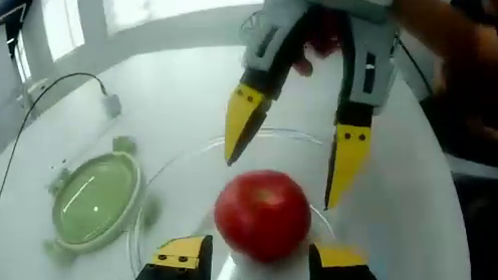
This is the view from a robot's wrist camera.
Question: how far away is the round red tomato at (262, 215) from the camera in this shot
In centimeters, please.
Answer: 12.3 centimeters

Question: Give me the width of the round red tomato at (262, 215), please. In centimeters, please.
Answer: 6.4 centimeters

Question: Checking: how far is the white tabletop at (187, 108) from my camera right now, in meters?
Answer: 0.356 meters

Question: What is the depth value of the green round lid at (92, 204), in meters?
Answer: 0.189 meters

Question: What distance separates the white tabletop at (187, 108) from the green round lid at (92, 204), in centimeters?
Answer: 22.9 centimeters

